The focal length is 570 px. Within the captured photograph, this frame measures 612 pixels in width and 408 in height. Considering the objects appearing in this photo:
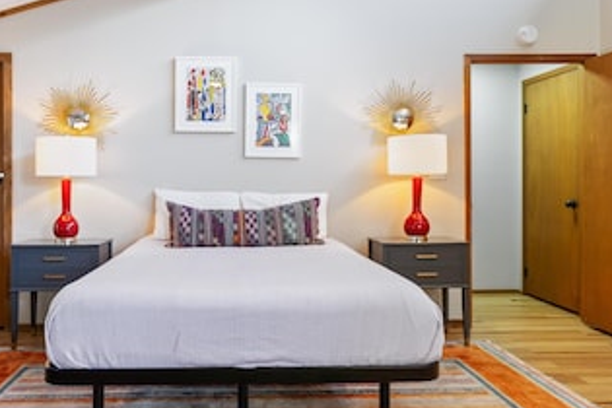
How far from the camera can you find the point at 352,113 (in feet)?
14.6

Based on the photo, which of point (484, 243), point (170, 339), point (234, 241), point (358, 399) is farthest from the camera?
point (484, 243)

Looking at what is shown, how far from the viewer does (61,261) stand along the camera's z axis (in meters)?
3.76

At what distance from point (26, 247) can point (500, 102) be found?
469 cm

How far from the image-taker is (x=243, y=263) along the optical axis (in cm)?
299

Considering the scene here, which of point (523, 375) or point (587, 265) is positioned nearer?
point (523, 375)

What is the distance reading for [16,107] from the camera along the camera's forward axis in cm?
414

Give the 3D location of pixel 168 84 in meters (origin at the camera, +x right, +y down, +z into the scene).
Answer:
(-1.06, -0.91, 4.27)

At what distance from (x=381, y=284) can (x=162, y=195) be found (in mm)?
2179

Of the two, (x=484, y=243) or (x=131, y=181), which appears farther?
(x=484, y=243)

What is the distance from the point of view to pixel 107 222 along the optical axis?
425 centimetres

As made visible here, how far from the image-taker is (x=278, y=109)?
4362 mm

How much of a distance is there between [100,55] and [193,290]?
8.76ft

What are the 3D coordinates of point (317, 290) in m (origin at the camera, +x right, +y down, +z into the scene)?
(0.04, 0.35, 2.34)

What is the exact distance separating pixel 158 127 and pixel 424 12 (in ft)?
7.29

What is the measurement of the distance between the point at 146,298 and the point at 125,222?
2.21 metres

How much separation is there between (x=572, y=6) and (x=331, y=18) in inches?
73.2

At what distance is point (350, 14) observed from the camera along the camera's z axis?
444cm

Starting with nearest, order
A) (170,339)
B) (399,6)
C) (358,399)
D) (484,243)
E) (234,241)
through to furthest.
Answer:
(170,339), (358,399), (234,241), (399,6), (484,243)

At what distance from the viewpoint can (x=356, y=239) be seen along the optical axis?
4481 millimetres

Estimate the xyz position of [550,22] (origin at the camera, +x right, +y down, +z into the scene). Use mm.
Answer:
(1854, -1402, 4624)

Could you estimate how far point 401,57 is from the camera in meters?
4.50

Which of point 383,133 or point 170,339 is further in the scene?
point 383,133
